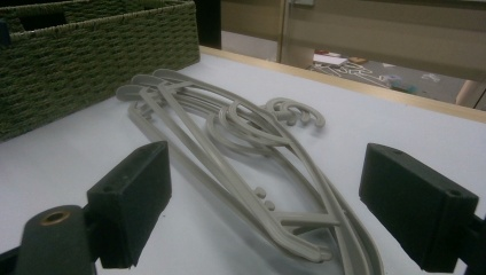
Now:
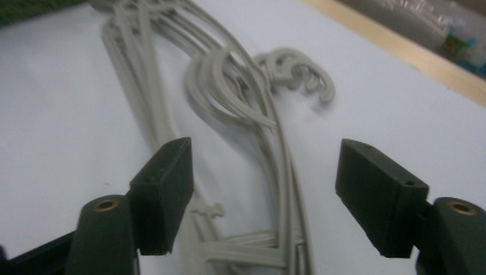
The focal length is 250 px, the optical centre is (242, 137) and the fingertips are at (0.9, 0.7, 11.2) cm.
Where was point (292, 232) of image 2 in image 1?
[337, 204]
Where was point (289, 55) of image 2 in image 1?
[282, 101]
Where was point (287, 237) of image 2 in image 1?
[333, 208]
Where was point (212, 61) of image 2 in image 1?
[227, 111]
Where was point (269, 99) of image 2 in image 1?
[280, 126]
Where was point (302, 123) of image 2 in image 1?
[307, 145]
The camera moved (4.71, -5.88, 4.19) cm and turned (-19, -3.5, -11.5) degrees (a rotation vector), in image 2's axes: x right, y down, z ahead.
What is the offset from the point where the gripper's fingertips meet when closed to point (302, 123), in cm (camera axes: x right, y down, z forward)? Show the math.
Same point in image 1: (307, 145)
Lens distortion: small
With the camera's turn undone = (307, 145) rotated by (19, 3.5, 11.5) degrees = (332, 75)
Disparity in y = 75 − 123 = -48 px
Pixels from centre = 75 − 137 = -62 px
Depth = (focal length × move down − pixels from centre × move ahead) ÷ disparity = (250 × (-5.88) − (-62) × 4.19) ÷ (-48) = (-1470 − (-259.78)) ÷ (-48) = -1210.22 ÷ (-48) = 25.2 cm
Right of the camera = (x − centre x) × depth ÷ focal length = (302 − 242) × 25.2 ÷ 250 = 6.0 cm
Down from the camera = (y − centre y) × depth ÷ focal length = (123 − 137) × 25.2 ÷ 250 = -1.4 cm
From the fingertips = (right, down, depth) − fingertips = (6.0, -1.4, 25.2) − (0.9, 0.7, 11.2) = (5.1, -2.1, 14.0) cm
If I closed now, would that point be between the fingertips? no
